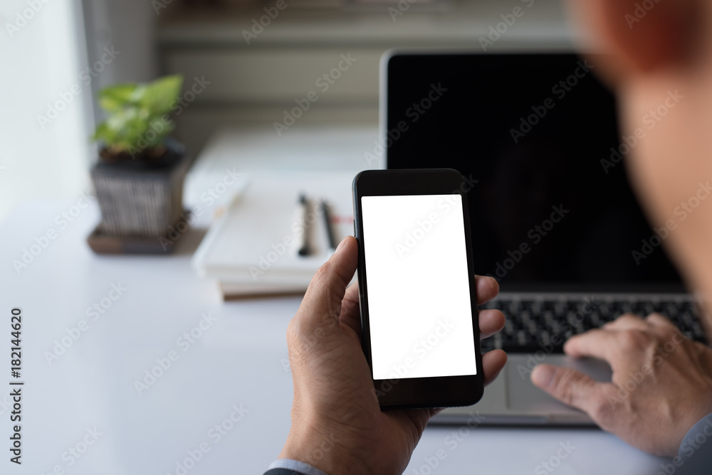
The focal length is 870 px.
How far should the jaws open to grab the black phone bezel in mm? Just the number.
78
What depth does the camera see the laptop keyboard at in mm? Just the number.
702
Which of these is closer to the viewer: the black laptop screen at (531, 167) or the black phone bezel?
black phone bezel
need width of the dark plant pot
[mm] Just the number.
98
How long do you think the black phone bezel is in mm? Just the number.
159
